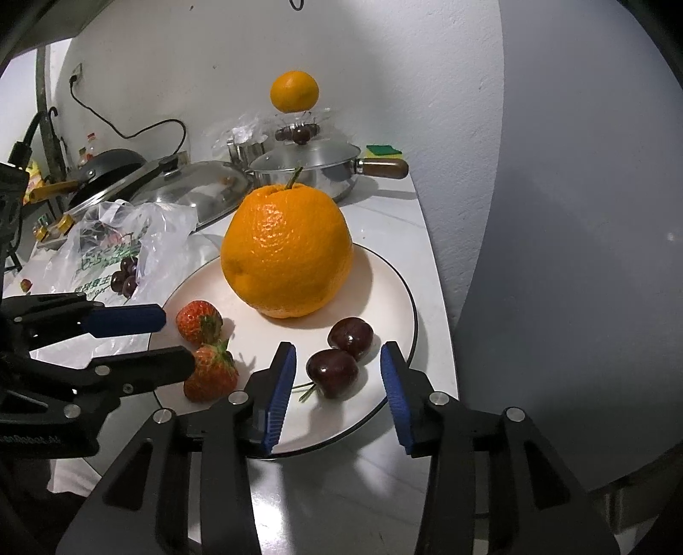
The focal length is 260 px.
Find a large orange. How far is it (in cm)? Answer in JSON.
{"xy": [287, 252], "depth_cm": 14.4}
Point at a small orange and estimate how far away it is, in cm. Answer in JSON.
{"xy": [295, 92], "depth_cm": 38.6}
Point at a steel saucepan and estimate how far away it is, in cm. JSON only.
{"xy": [318, 170], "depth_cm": 30.8}
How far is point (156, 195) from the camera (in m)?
0.349
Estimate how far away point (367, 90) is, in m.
0.490
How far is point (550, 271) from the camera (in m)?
0.240
